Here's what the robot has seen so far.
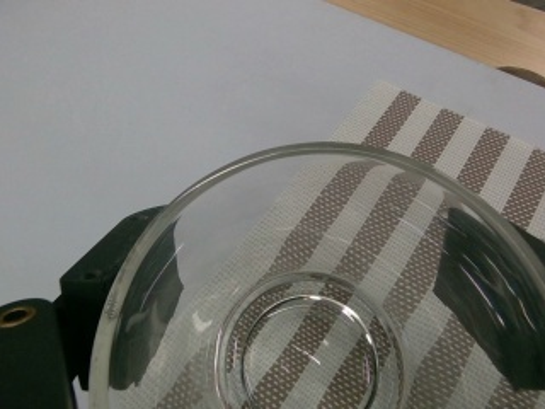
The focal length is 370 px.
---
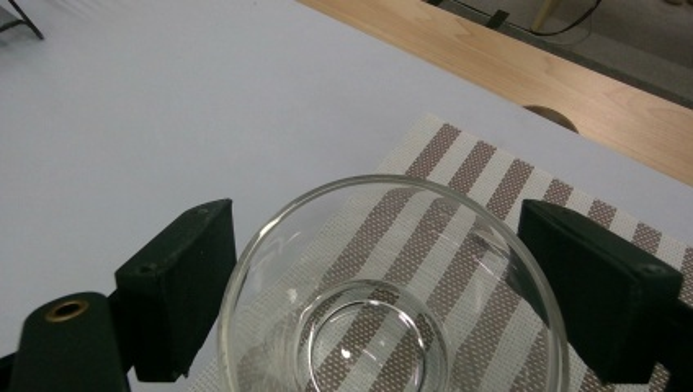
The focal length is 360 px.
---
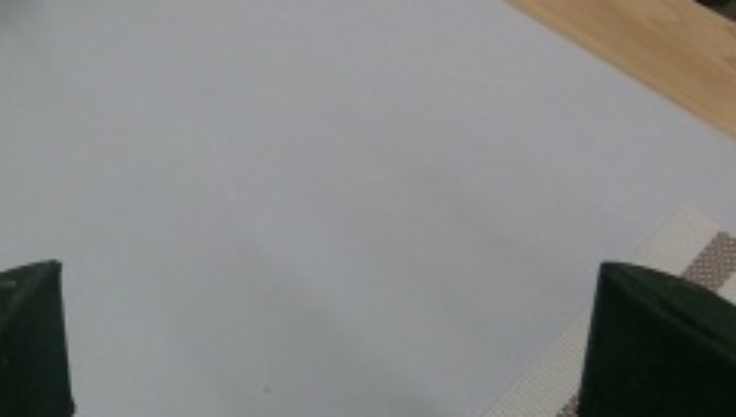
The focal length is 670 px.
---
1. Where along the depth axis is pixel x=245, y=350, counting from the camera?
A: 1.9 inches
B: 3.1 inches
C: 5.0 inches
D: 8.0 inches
D
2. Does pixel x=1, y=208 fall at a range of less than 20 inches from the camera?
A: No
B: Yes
B
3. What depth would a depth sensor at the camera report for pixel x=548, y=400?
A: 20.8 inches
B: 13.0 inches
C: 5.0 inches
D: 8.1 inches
D
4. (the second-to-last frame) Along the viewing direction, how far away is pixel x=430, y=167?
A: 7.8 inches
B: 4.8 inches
A
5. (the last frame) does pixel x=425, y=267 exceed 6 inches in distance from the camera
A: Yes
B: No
A
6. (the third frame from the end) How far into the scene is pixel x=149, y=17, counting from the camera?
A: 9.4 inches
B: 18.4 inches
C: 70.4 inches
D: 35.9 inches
A
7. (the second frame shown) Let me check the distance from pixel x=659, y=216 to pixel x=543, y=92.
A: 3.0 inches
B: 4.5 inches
B
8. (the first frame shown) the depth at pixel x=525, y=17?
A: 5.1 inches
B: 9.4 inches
B
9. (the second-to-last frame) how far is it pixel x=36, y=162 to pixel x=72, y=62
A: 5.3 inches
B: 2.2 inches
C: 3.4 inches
C
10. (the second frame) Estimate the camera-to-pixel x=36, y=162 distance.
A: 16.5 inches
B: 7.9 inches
B
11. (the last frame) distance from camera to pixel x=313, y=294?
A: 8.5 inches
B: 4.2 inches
A
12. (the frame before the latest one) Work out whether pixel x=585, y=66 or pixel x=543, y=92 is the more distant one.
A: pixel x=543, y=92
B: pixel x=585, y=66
B
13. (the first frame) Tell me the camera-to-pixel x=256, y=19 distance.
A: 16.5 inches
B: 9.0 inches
B
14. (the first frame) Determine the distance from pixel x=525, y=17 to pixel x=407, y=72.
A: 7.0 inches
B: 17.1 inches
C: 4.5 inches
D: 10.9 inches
C
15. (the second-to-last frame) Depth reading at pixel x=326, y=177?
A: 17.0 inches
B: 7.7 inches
B
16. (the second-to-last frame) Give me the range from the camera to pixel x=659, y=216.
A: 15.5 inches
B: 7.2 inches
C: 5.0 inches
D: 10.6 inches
B
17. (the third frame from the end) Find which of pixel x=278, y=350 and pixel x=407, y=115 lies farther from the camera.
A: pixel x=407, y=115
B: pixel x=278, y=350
A
